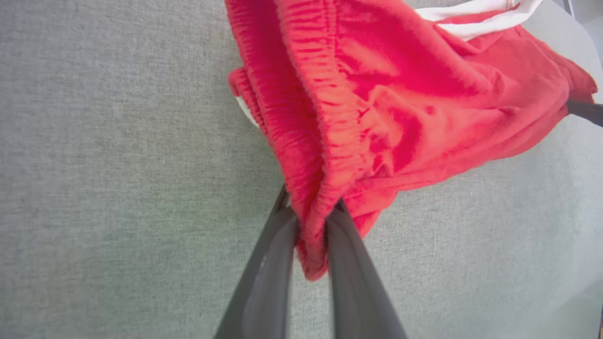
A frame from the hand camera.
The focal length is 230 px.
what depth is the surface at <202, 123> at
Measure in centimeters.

12 cm

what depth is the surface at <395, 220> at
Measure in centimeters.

16 cm

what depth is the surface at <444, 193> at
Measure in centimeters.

18 cm

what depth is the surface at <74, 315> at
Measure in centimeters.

10 cm

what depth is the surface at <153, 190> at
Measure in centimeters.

11 cm

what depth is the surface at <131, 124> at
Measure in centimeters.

11 cm

